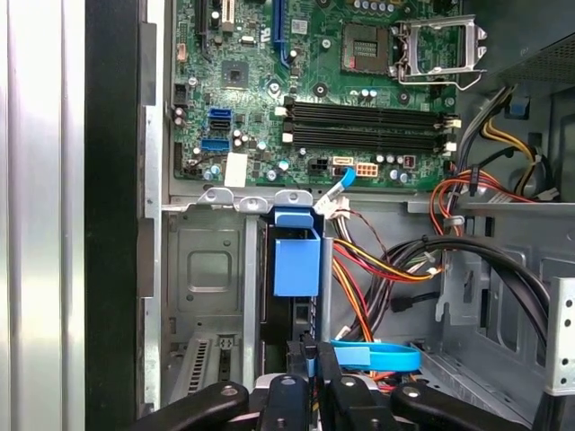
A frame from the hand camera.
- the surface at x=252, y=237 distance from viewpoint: 16 cm
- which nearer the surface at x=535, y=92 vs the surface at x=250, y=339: the surface at x=250, y=339
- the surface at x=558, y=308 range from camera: 18 cm
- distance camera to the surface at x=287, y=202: 16 cm
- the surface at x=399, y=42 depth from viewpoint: 30 cm
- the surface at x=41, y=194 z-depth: 29 cm
